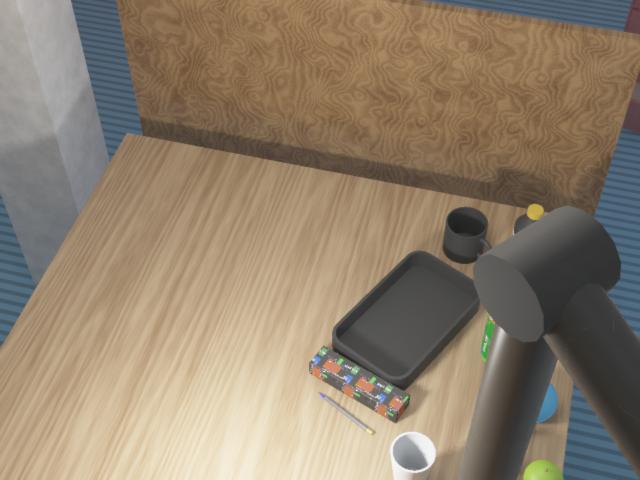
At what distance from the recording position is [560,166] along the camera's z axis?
209.6 centimetres

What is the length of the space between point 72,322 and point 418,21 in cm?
90.5

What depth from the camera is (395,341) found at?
1864 millimetres

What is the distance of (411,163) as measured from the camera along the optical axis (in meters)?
2.209

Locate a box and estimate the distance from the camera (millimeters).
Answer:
(359, 384), 1762 millimeters

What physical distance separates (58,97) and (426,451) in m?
1.370

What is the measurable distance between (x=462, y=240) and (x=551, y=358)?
861 mm

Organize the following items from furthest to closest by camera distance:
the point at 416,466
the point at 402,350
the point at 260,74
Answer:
the point at 260,74, the point at 402,350, the point at 416,466

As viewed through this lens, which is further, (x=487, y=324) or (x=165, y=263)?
(x=165, y=263)

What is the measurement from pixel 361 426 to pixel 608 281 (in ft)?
2.698

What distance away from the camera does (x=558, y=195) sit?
2.161 metres

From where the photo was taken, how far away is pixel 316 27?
1.994 meters

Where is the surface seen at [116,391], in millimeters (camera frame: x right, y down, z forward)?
(-378, 282, 1799)

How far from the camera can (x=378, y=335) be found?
1873 millimetres

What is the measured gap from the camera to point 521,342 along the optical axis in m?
1.061

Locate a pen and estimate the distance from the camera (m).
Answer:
(347, 414), 1.755 m

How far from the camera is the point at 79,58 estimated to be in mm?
2515

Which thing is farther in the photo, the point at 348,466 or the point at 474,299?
the point at 474,299

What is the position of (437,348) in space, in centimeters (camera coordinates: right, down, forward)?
(22.1, 20.4, 182.0)
